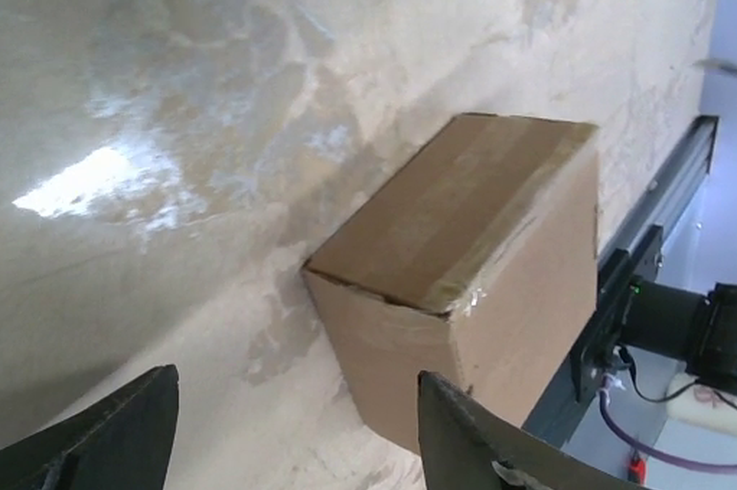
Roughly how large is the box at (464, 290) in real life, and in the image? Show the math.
Physical span ≈ 13.9 cm
Endpoints: (353, 400), (598, 161)
Span in the image = √((598 - 353)² + (400 - 161)²) = 342 px
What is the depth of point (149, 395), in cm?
12.2
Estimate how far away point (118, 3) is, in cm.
13.1
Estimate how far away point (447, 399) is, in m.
0.117
